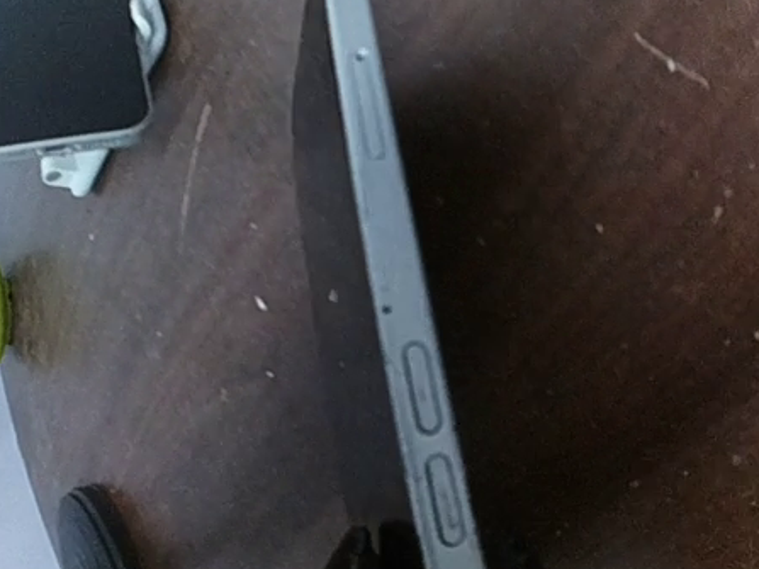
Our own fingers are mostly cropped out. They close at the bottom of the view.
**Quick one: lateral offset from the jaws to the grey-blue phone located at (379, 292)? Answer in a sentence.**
In the left-right direction, the grey-blue phone located at (379, 292) is displaced from the claw by 0.3 in left.

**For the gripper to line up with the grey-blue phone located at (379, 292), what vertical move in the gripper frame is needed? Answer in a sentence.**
Looking through the wrist camera, the vertical separation between the gripper's forward line and the grey-blue phone located at (379, 292) is 2.1 in up.

